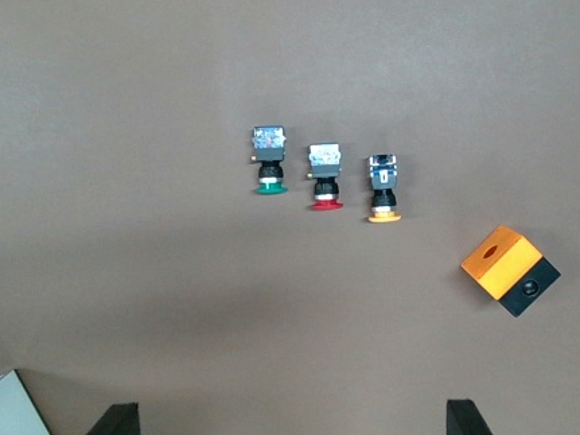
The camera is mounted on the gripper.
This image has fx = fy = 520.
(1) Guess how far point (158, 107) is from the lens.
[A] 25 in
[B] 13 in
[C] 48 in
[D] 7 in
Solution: A
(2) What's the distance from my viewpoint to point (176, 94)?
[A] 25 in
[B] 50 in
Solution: A
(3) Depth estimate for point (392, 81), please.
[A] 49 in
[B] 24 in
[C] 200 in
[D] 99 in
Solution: B
